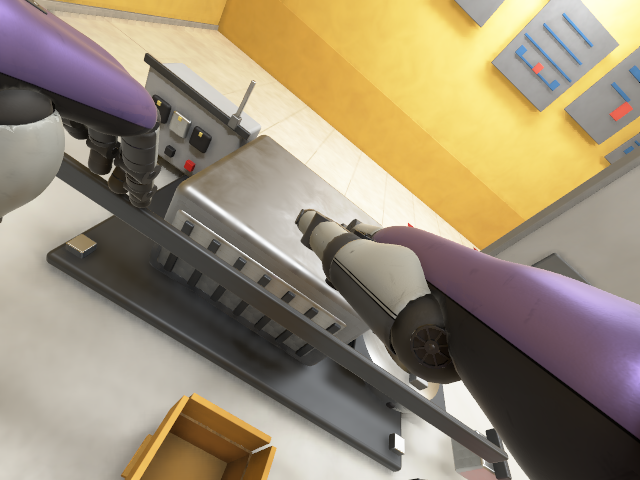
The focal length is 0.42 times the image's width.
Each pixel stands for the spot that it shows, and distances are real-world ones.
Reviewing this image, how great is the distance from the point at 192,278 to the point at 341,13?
4.892m

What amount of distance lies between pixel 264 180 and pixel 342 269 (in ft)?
1.488

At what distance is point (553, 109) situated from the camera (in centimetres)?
411.9

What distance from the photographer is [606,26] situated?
11.655ft

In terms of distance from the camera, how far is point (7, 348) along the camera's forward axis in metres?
0.407

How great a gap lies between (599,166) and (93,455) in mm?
6250

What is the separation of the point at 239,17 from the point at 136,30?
1.939 metres

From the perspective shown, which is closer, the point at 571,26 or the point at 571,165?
the point at 571,26

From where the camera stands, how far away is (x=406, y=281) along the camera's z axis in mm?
134

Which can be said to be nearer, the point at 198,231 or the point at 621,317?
the point at 621,317

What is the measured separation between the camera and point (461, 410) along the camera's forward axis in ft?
2.958

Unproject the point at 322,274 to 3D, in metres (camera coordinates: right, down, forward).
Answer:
(0.004, 0.061, 0.503)

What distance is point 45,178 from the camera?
16.6cm

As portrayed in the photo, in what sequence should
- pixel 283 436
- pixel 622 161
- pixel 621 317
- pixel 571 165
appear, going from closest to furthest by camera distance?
pixel 621 317 → pixel 283 436 → pixel 622 161 → pixel 571 165

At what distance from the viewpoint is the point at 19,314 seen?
1.433 ft

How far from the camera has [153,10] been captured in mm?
3248

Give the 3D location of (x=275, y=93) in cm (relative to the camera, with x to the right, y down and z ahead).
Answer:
(-66.7, -219.6, 426.0)

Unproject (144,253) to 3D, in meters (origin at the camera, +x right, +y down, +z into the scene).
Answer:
(-0.359, 0.028, 0.582)

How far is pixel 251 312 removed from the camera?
56.0 cm

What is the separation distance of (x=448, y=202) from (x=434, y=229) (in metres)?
0.832

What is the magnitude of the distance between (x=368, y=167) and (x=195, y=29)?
3161mm

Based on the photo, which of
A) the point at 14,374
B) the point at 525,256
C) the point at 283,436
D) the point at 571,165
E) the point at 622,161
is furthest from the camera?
the point at 571,165
